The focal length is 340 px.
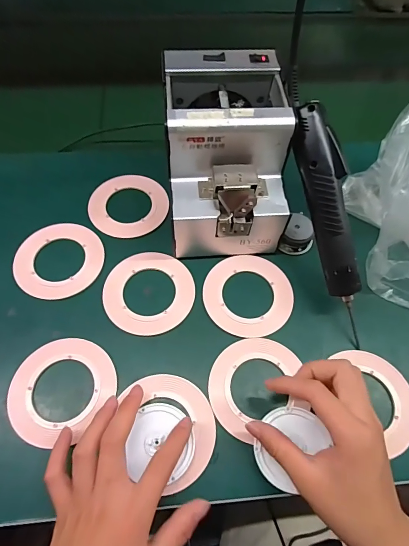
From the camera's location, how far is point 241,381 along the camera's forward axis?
349 millimetres

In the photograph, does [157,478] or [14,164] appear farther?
[14,164]

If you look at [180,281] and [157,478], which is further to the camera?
[180,281]

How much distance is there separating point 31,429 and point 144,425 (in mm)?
105

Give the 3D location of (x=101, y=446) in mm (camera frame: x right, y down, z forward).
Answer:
(-83, 139, 273)

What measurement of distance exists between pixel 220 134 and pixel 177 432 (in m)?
0.275

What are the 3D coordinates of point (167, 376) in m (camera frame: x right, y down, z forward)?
(-0.038, 0.105, 0.348)

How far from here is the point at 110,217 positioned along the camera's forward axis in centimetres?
43.8

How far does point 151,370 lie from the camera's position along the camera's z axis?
35.3 centimetres

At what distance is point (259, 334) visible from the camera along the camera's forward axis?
37.0 cm

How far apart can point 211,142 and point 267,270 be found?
0.159m

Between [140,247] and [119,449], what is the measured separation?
227mm

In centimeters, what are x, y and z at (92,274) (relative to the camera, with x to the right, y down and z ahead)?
(-13.2, 0.2, 40.1)

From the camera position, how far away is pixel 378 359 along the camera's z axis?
35.7cm

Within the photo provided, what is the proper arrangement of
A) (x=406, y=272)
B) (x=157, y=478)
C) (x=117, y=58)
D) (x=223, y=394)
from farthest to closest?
(x=117, y=58) → (x=406, y=272) → (x=223, y=394) → (x=157, y=478)

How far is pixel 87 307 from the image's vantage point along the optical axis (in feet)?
1.254

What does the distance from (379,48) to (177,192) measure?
80.8cm

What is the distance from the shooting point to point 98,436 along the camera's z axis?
279 millimetres

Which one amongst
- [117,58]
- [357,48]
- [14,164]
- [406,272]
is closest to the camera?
[406,272]

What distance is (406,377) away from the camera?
14.01 inches

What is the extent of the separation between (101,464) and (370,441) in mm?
205

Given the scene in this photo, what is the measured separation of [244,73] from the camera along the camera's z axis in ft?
1.190

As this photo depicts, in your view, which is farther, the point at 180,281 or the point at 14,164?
the point at 14,164
